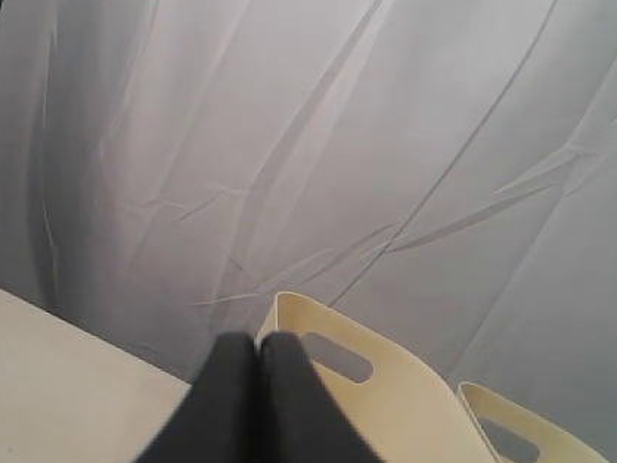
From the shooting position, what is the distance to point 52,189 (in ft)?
2.98

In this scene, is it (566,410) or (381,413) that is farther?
(566,410)

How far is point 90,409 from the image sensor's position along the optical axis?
592mm

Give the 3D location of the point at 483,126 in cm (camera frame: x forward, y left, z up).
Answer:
(80.9, -19.0, 11.6)

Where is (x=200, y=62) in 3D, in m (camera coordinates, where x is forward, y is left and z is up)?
(0.798, 0.121, 0.189)

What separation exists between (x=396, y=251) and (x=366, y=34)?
0.809 ft

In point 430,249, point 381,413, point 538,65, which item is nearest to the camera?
point 381,413

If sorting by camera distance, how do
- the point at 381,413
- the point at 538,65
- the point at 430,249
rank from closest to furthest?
the point at 381,413, the point at 538,65, the point at 430,249

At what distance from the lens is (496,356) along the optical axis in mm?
883

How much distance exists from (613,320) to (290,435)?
866 mm

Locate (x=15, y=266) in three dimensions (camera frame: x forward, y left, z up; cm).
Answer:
(97.2, 39.9, -4.8)

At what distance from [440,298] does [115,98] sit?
1.459ft

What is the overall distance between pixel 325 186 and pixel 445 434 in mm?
314

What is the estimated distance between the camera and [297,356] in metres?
0.11

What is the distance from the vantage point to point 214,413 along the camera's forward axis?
0.09m

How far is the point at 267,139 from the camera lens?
0.81m

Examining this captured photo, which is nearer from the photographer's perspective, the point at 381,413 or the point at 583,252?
the point at 381,413

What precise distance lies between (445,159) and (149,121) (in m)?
0.34

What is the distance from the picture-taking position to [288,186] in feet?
2.72

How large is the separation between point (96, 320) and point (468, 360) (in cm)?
45.5

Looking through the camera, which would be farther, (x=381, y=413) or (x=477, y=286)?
(x=477, y=286)

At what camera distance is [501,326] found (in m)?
0.87

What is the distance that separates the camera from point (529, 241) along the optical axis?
84.7 centimetres
